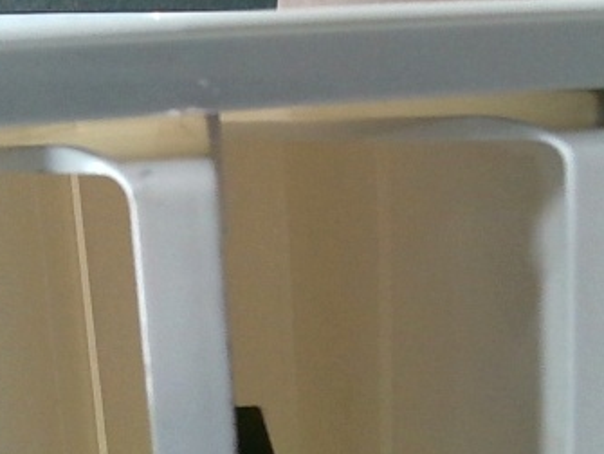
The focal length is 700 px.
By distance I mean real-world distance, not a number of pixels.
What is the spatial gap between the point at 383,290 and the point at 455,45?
13.2cm

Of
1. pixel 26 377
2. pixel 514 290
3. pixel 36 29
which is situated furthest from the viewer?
pixel 26 377

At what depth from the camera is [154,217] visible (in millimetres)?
96

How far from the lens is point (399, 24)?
0.311 ft

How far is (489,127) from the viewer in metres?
0.115

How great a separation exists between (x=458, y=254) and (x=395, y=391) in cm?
7.7

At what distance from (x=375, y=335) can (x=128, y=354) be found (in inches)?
3.62

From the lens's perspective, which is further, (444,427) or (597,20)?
(444,427)

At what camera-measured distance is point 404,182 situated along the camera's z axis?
0.631ft

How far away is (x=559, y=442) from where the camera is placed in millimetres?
122

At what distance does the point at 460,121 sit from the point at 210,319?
55 mm

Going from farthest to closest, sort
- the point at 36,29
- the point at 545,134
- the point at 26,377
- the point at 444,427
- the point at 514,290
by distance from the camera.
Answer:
the point at 26,377 > the point at 444,427 > the point at 514,290 > the point at 545,134 > the point at 36,29

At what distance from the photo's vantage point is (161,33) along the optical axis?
8.9 cm

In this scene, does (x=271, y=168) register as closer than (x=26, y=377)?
No

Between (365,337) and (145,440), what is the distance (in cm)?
8.7

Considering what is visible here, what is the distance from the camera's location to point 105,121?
0.092 m

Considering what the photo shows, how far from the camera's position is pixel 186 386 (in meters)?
0.101

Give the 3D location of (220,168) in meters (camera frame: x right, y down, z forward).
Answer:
(-0.012, -0.009, 0.101)

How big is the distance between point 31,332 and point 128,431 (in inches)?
2.09

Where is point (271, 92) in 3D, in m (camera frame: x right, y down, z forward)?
(-0.004, -0.018, 0.093)

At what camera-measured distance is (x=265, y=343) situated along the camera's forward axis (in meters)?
0.288

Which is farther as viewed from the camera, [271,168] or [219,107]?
[271,168]

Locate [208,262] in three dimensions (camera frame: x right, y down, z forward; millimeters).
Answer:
(-13, 5, 99)
